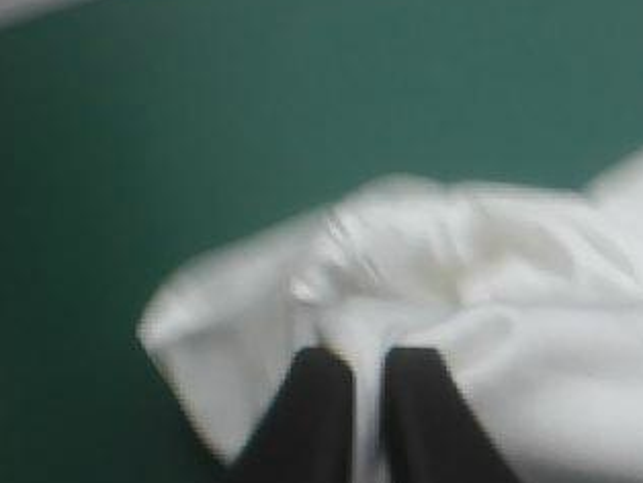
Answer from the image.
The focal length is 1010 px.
Query: Using depth, how far is the surface at (187, 134) from the surface at (31, 78)? Answer in a sentence.
Result: Between the surface at (187, 134) and the surface at (31, 78), the distance is 9.9 cm.
Query: What distance is the surface at (224, 230) from the camera at? Answer in a sentence.
Result: The surface at (224, 230) is at a depth of 51.9 cm.
Query: Compute the norm of the vector from the surface at (21, 121) to the surface at (295, 434). Answer in a sentence.
Result: The distance from the surface at (21, 121) to the surface at (295, 434) is 50.0 cm.
Query: Which of the surface at (295, 434) and the surface at (187, 134) is at the greater distance from the camera? Answer in a sentence.
Result: Checking the surface at (295, 434) against the surface at (187, 134), the farther from the camera turns out to be the surface at (187, 134).
